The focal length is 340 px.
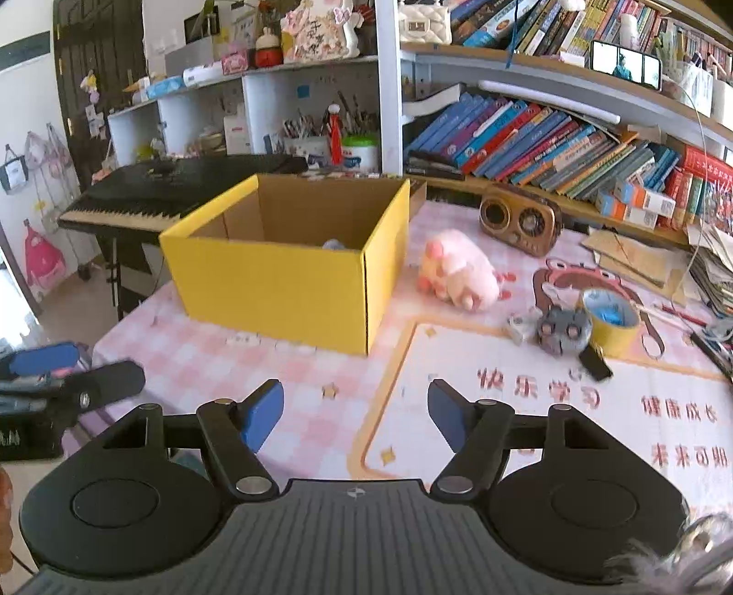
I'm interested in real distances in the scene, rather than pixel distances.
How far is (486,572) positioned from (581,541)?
17mm

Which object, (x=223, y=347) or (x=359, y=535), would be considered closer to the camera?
(x=359, y=535)

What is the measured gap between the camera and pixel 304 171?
2.519ft

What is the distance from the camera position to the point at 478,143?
66.9 centimetres

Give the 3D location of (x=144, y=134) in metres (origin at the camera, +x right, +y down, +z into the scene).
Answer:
(-0.961, -0.724, 1.142)

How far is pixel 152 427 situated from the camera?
6.5 cm

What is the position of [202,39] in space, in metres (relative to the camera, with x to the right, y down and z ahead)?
(-0.568, -0.923, 0.853)

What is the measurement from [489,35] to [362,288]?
2.024 feet

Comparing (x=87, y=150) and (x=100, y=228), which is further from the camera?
(x=87, y=150)

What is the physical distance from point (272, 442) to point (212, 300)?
18.2 cm

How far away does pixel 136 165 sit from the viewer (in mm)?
990

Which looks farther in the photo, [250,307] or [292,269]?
[250,307]

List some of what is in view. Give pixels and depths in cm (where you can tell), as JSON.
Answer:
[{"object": "yellow cardboard box", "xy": [284, 279], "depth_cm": 31.1}, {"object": "small grey toy car", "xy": [563, 331], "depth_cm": 31.3}, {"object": "pink plush toy", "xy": [458, 274], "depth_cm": 37.8}, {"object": "black binder clip", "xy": [596, 361], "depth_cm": 30.6}, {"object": "mat", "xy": [528, 408]}]

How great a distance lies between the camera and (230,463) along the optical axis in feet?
0.192

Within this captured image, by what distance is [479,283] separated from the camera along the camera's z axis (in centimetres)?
37.0

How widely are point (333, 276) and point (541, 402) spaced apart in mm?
231

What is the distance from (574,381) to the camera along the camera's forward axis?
30.6cm

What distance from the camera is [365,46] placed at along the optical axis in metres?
0.598
